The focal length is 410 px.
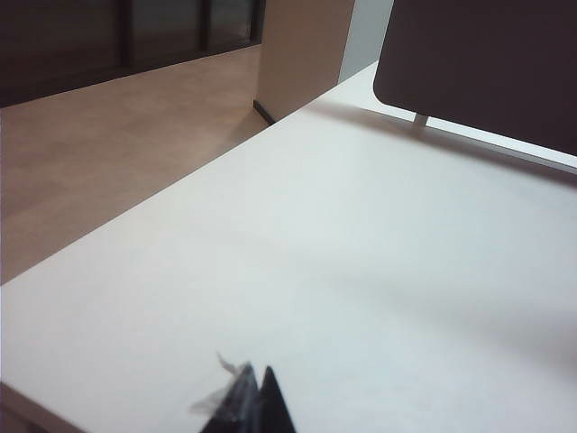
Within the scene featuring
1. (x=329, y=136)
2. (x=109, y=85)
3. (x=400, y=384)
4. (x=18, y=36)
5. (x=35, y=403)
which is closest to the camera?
(x=35, y=403)

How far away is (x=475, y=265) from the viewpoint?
15.71 inches

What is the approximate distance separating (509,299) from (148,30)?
3.38 meters

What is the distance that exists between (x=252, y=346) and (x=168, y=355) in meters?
0.06

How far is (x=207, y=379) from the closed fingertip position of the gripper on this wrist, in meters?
0.17

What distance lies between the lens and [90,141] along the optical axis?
2067 mm

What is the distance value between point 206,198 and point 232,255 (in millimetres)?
97

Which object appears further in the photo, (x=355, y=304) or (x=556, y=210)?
(x=556, y=210)

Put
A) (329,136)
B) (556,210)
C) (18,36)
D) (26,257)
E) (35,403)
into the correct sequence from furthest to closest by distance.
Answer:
(18,36) → (26,257) → (329,136) → (556,210) → (35,403)

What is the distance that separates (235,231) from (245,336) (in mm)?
125

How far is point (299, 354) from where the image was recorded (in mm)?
278

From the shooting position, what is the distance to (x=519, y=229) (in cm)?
47.4

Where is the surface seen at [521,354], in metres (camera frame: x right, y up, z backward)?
(0.169, -0.103, -0.309)

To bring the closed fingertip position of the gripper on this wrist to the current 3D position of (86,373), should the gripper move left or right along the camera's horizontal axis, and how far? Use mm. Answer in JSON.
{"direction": "left", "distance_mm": 115}

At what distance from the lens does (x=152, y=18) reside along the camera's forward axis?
3.10m

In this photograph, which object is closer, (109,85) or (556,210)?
(556,210)

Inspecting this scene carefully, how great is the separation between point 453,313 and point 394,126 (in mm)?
462

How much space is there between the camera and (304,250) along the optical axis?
37.8 centimetres

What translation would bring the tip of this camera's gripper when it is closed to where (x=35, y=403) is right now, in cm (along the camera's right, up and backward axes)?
(-13.4, -6.4, -13.0)

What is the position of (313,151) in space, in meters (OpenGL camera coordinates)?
(0.024, 0.095, -0.580)

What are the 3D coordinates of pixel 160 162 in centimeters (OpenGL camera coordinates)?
(-65.6, 26.4, -197.7)

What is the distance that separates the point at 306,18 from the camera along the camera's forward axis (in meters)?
2.13

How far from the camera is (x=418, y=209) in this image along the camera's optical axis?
1.571 feet

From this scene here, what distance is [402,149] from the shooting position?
0.64 m

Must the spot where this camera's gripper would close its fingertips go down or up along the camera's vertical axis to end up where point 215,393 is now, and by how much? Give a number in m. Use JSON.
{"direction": "down", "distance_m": 0.067}

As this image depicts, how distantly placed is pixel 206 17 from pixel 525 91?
3492mm

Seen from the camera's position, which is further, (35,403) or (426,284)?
(426,284)
